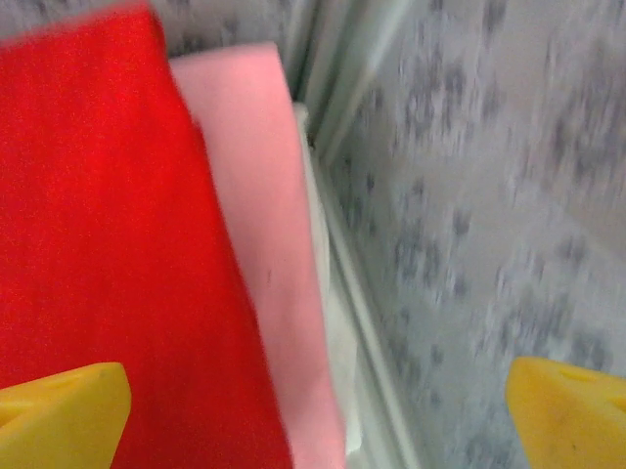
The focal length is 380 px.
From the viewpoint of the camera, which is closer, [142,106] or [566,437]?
[566,437]

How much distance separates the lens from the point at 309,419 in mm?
163

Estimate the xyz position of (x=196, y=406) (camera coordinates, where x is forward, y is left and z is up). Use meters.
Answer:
(0.138, 0.043, -0.063)

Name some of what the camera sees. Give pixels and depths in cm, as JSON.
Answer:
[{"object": "pink t-shirt", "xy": [264, 244], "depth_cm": 17.3}, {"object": "white t-shirt", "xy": [337, 391], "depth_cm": 17.5}]

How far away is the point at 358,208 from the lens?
0.906 ft

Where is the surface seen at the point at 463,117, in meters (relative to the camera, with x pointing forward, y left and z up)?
(0.164, -0.064, 0.051)

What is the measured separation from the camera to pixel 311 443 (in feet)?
0.53

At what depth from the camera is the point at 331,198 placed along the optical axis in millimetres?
294

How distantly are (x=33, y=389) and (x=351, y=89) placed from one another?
0.22 meters

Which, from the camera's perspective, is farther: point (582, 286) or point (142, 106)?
point (142, 106)

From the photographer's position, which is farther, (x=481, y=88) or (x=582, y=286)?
(x=481, y=88)

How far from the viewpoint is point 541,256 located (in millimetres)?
140

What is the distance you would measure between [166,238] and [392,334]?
162mm

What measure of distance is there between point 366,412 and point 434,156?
0.15 metres

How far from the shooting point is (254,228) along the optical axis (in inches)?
6.80

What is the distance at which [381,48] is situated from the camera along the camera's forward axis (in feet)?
0.68

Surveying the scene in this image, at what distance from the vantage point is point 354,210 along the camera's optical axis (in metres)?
0.28

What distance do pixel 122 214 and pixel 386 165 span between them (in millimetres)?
149
